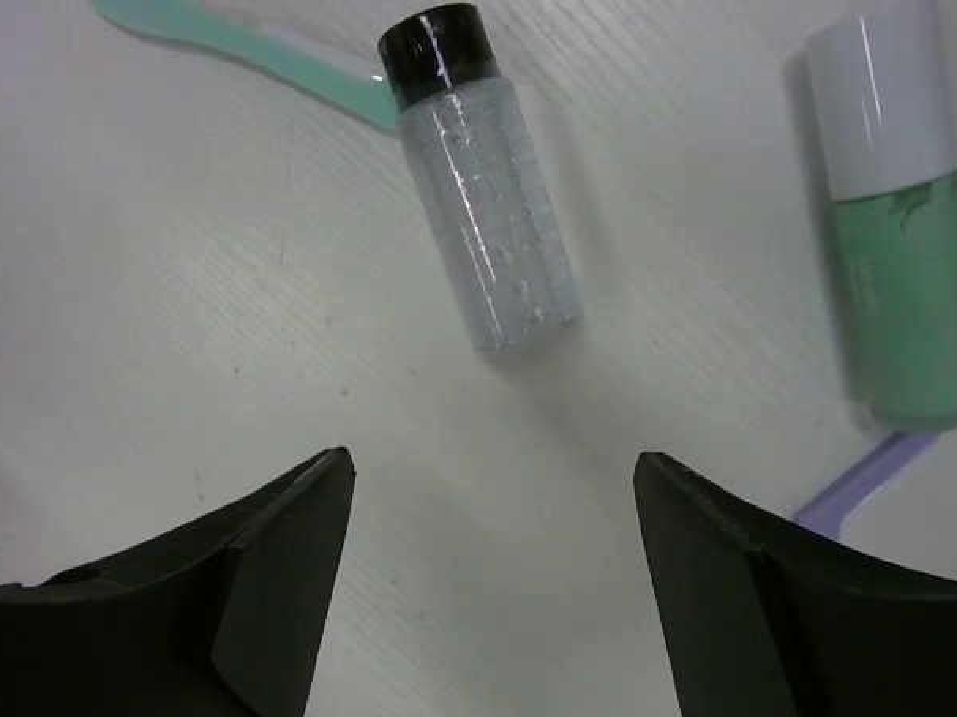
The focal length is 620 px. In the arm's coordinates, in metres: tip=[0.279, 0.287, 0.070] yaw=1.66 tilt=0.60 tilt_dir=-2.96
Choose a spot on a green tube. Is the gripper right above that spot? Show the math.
Green tube: at (904, 237)
Going straight down, the gripper lands at: (506, 389)
Offset right in the image ≈ 0.108 m
Offset up in the image ≈ 0.051 m
Image right, in the arm's axes = (cos(yaw), sin(yaw)) = (cos(1.66), sin(1.66)) = (-0.089, 0.996)
Image up, in the arm's axes = (-sin(yaw), cos(yaw)) = (-0.996, -0.089)
Move = offset right × image right + offset up × image up = 0.108 × (-0.089, 0.996) + 0.051 × (-0.996, -0.089) = (-0.060, 0.103) m
Goal = tip + move = (0.279, 0.287) + (-0.060, 0.103) = (0.219, 0.390) m
Length of the move = √((-0.060)² + 0.103²) = 0.119 m
Lined up (within 0.02 m)? 0.119 ≥ 0.02, so no
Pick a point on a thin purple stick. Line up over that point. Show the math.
Thin purple stick: at (837, 501)
Going straight down, the gripper lands at: (506, 389)
Offset right in the image ≈ 0.113 m
Offset up in the image ≈ -0.038 m
Image right, in the arm's axes = (cos(yaw), sin(yaw)) = (cos(1.66), sin(1.66)) = (-0.089, 0.996)
Image up, in the arm's axes = (-sin(yaw), cos(yaw)) = (-0.996, -0.089)
Move = offset right × image right + offset up × image up = 0.113 × (-0.089, 0.996) + (-0.038) × (-0.996, -0.089) = (0.028, 0.116) m
Goal = tip + move = (0.279, 0.287) + (0.028, 0.116) = (0.307, 0.403) m
Length of the move = √(0.028² + 0.116²) = 0.119 m
Already lined up (within 0.02 m)? 0.119 ≥ 0.02, so no
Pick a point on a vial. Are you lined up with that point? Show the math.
Vial: at (469, 150)
Going straight down, the gripper lands at: (506, 389)
Offset right in the image ≈ -0.006 m
Offset up in the image ≈ 0.074 m
Image right, in the arm's axes = (cos(yaw), sin(yaw)) = (cos(1.66), sin(1.66)) = (-0.089, 0.996)
Image up, in the arm's axes = (-sin(yaw), cos(yaw)) = (-0.996, -0.089)
Move = offset right × image right + offset up × image up = -0.006 × (-0.089, 0.996) + 0.074 × (-0.996, -0.089) = (-0.073, -0.013) m
Goal = tip + move = (0.279, 0.287) + (-0.073, -0.013) = (0.206, 0.274) m
Length of the move = √((-0.073)² + (-0.013)²) = 0.074 m
Lined up (within 0.02 m)? 0.074 ≥ 0.02, so no
